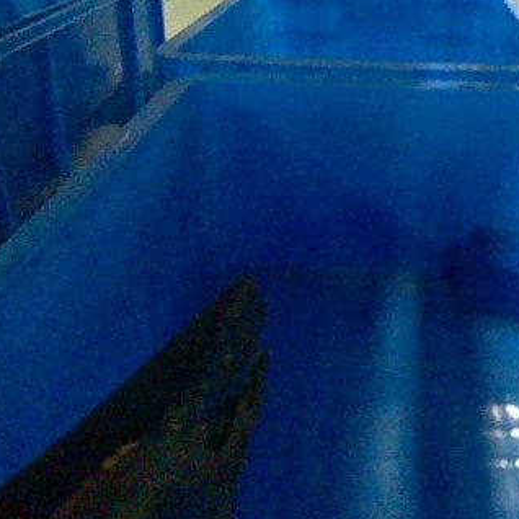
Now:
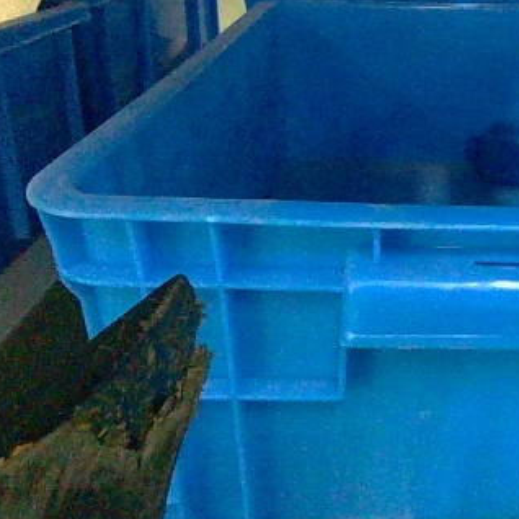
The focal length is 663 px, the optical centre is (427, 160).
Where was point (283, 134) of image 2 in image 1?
[209, 238]
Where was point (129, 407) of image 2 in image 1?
on the gripper
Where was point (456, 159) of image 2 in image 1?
[427, 268]
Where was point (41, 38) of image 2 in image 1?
out of view
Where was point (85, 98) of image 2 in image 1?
out of view
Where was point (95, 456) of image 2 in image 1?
on the gripper
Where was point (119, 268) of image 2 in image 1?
out of view
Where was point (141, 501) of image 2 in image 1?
on the gripper
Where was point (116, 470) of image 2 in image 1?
on the gripper
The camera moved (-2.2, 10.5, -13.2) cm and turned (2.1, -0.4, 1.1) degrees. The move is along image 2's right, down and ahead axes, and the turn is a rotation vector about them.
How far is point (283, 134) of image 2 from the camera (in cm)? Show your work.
Match in image 1: (209, 238)
Lens distortion: small
Without the rotation = (209, 238) rotated by (-2.1, 0.4, -1.1) degrees = (215, 267)
Disparity in y = 267 − 134 = 133 px
Pixels from centre = 267 − 160 = 107 px
Depth = (focal length × move down − pixels from centre × move ahead) / disparity = (663 × 10.5 − 107 × (-13.2)) / 133 = (6961.5 − (-1412.4)) / 133 = 8373.9 / 133 = 63.0 cm
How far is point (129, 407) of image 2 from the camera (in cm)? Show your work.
Match in image 1: it moves with the camera, so can't triangulate
Depth by eye ≈ 8.0 cm
